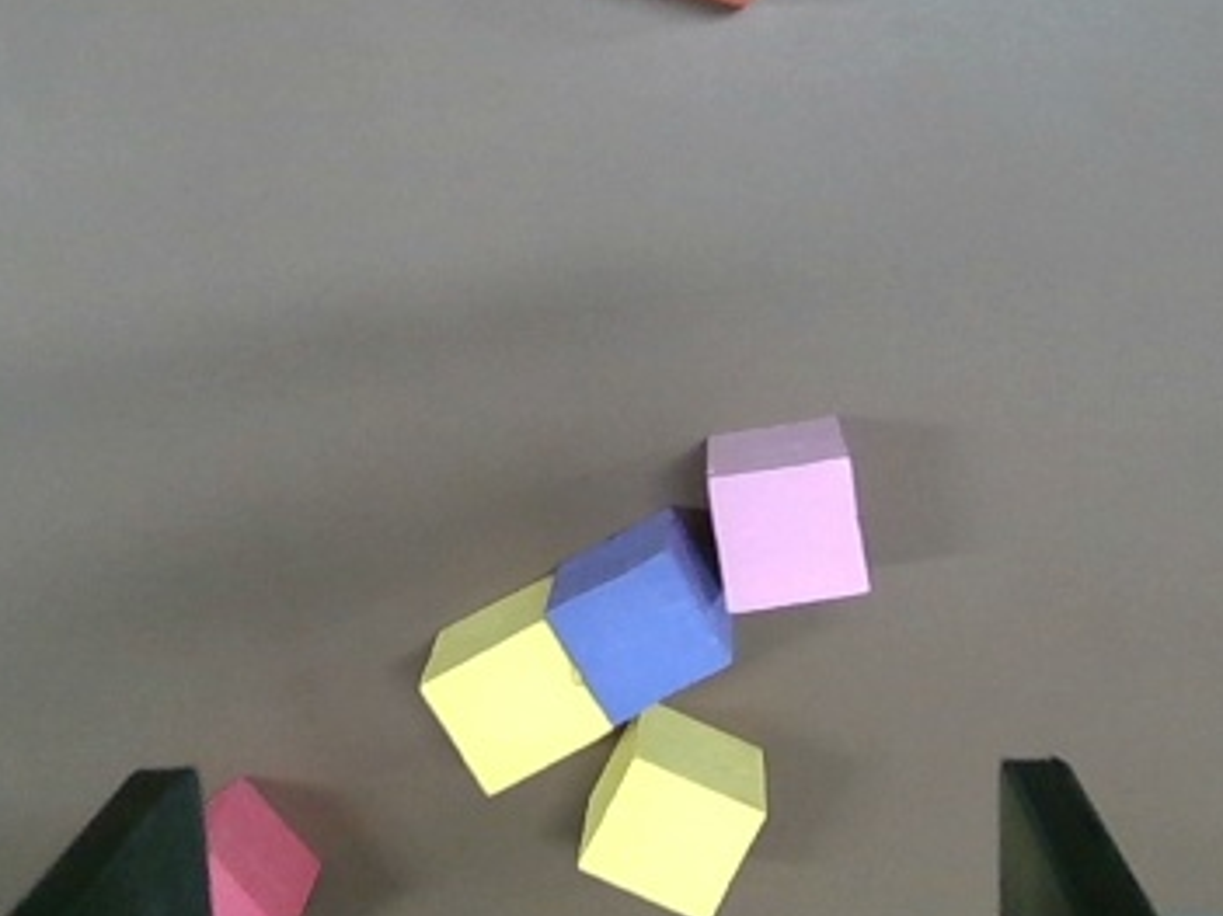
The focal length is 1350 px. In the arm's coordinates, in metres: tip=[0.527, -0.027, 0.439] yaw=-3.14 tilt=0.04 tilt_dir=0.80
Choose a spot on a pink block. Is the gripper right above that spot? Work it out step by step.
Pink block: at (782, 482)
Spot straight below the gripper: (689, 284)
Error right in the picture ≈ 0.038 m
Error up in the picture ≈ -0.075 m
Picture right, in the arm's axes = (cos(yaw), sin(yaw)) = (cos(-3.14), sin(-3.14)) = (-1.000, -0.002)
Picture up, in the arm's axes = (-sin(yaw), cos(yaw)) = (0.002, -1.000)
Move = error right × picture right + error up × picture up = 0.038 × (-1.000, -0.002) + (-0.075) × (0.002, -1.000) = (-0.038, 0.075) m
Target = tip + move = (0.527, -0.027) + (-0.038, 0.075) = (0.489, 0.048) m
Length of the move = √((-0.038)² + 0.075²) = 0.084 m
Lined up (within 0.02 m)? 0.084 ≥ 0.02, so no
